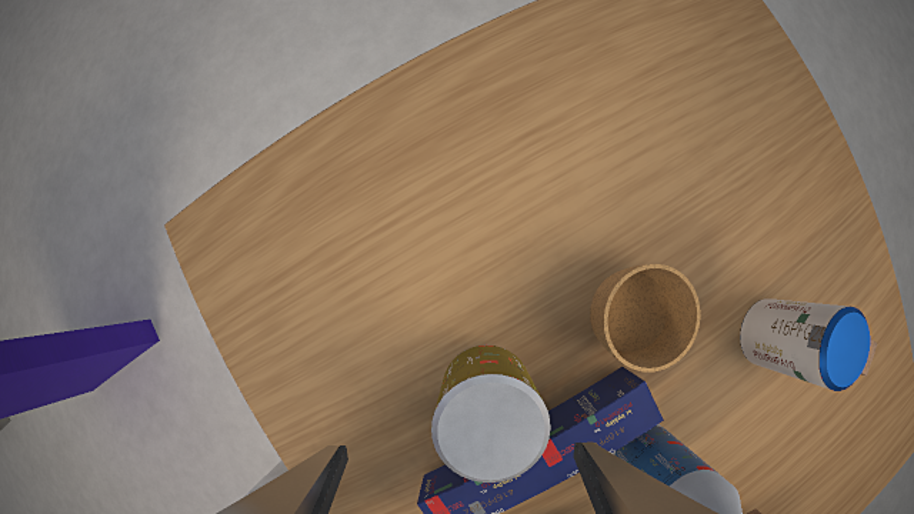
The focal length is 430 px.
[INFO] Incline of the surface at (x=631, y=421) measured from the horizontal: 0°
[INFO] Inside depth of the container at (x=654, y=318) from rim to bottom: 0.049 m
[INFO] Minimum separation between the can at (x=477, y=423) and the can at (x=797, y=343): 0.209 m
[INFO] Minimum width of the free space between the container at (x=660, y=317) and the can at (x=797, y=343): 0.078 m
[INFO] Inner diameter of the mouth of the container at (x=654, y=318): 0.077 m
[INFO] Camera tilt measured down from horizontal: 87°
